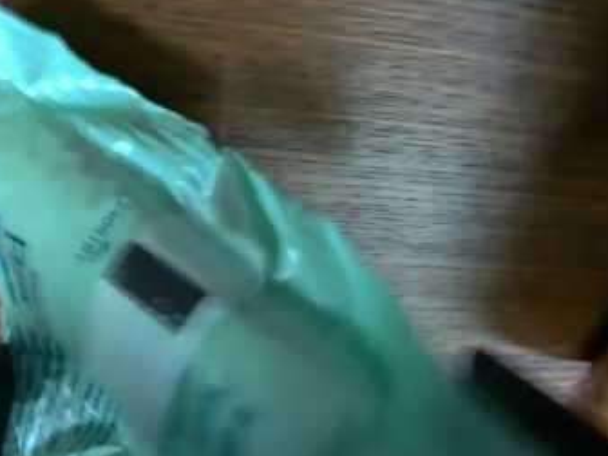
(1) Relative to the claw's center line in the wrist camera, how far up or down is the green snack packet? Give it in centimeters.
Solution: Up 1.7 cm
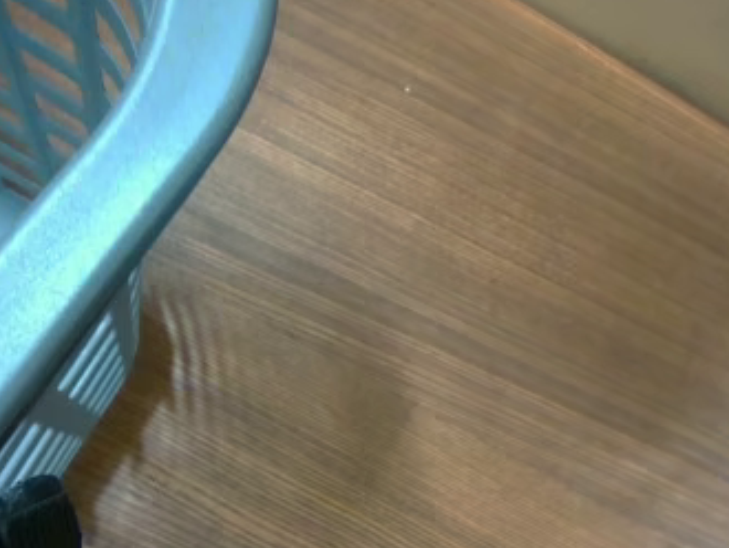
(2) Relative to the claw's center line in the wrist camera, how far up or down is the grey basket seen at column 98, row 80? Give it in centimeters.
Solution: Up 2.7 cm
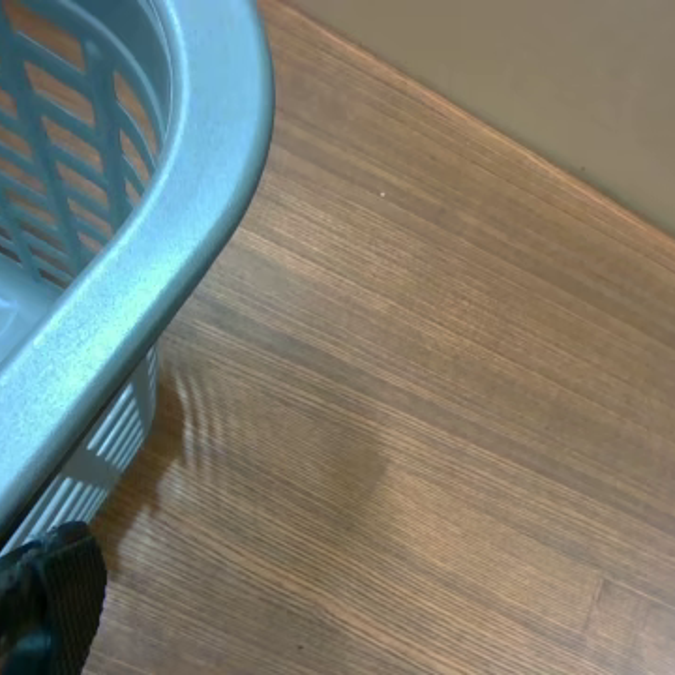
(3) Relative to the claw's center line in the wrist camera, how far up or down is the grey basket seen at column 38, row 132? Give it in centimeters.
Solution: Up 4.4 cm
